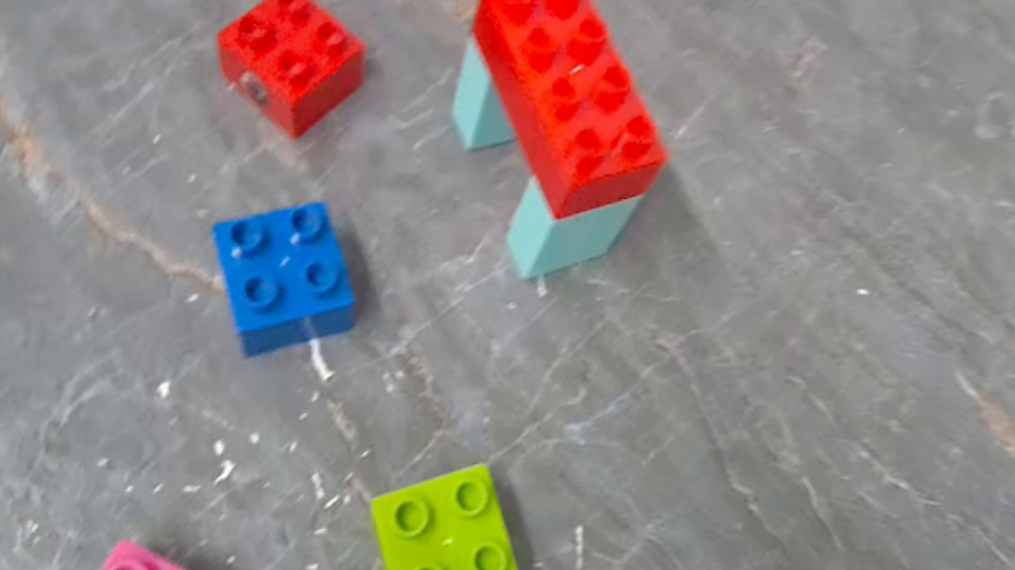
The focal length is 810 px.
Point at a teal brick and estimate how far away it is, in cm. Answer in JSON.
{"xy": [551, 244], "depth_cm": 24.7}
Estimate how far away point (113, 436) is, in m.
0.216
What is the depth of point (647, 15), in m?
0.321
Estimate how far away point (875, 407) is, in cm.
28.1
